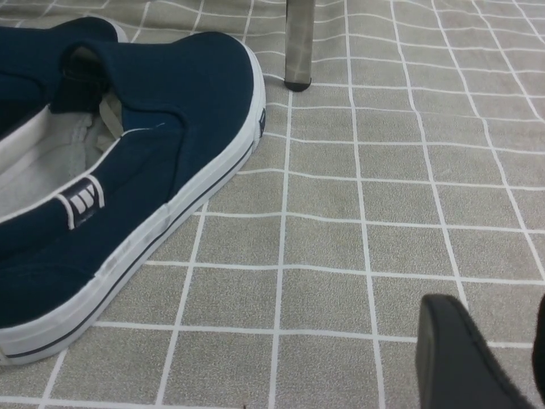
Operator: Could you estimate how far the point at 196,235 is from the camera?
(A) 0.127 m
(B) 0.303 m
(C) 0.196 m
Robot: B
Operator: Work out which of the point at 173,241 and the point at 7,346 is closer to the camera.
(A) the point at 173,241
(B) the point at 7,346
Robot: B
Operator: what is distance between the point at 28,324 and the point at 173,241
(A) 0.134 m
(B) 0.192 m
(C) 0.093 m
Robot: C
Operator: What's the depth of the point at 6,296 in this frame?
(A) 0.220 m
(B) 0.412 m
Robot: A
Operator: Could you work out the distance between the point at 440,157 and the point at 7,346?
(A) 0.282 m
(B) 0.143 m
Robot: A
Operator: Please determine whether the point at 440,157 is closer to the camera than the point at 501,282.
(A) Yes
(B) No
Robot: B
